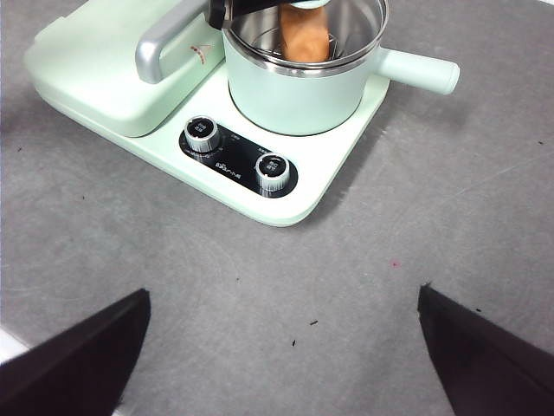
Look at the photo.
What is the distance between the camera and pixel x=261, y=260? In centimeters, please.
From where the picture was taken, pixel x=261, y=260 is about 40.7 cm away.
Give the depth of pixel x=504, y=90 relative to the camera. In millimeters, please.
The z-distance from the camera to pixel x=504, y=90 is 533 mm.
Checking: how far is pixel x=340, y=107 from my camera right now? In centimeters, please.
In camera coordinates, pixel x=340, y=107 has a depth of 39.7 cm.
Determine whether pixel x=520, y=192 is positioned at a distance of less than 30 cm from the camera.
no
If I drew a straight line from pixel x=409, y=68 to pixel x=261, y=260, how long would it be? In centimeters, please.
Taking depth into account, pixel x=409, y=68 and pixel x=261, y=260 are 24.2 cm apart.
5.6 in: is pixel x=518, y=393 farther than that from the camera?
no
